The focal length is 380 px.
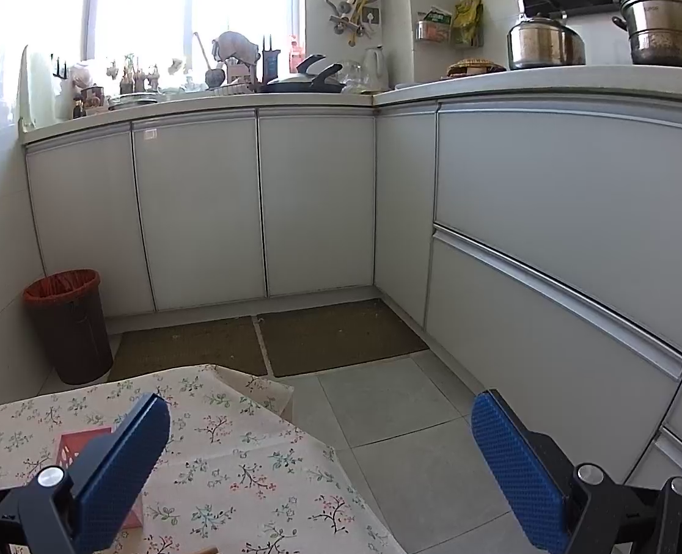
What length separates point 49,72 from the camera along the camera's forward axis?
0.94 meters

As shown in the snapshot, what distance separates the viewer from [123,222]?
41.62 inches

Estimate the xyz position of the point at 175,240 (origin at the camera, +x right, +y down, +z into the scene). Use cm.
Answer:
(-53.7, -12.1, 113.9)

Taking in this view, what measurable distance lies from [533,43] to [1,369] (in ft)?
5.32

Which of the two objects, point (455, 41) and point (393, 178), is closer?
point (393, 178)

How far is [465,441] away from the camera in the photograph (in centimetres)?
77.7

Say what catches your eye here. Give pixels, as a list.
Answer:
- basket [74,448]

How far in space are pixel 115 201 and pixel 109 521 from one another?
1206mm

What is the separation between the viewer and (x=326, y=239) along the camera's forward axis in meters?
1.31

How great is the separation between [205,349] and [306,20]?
4.962ft

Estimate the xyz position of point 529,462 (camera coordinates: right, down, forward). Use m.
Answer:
(0.046, 0.044, 0.074)

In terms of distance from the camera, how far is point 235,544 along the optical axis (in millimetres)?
306

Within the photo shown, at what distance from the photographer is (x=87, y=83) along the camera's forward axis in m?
1.25

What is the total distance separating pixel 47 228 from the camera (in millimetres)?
965

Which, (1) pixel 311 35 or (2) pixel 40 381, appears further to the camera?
(1) pixel 311 35

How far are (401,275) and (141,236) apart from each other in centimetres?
85.3

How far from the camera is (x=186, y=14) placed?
4.518 feet

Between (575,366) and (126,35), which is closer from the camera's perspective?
(575,366)
